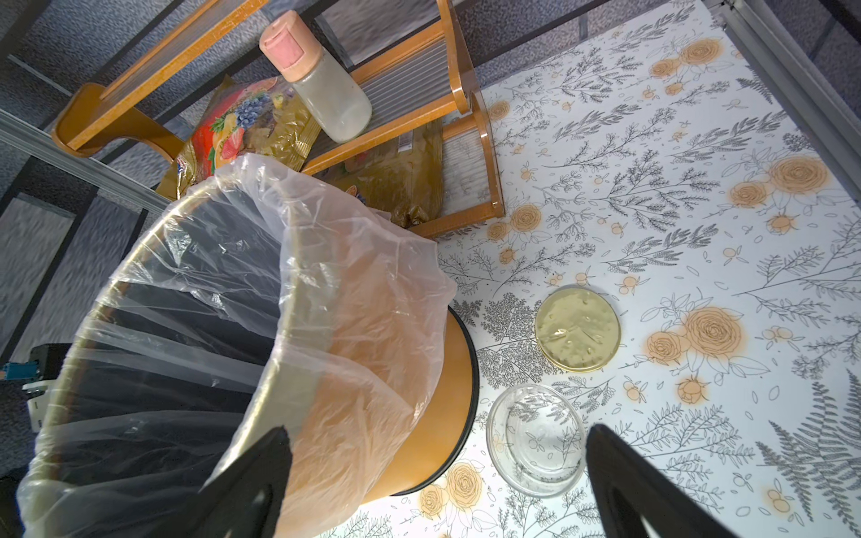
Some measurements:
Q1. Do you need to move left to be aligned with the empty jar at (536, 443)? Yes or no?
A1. no

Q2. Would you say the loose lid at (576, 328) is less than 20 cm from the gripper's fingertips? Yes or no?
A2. no

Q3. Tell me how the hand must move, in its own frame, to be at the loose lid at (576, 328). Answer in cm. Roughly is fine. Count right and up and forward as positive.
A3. (15, -11, 20)

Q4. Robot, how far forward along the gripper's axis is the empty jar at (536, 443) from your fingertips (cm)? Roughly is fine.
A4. 14

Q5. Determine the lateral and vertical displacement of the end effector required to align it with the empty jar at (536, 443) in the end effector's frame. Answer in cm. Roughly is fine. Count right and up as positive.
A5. (10, -20)

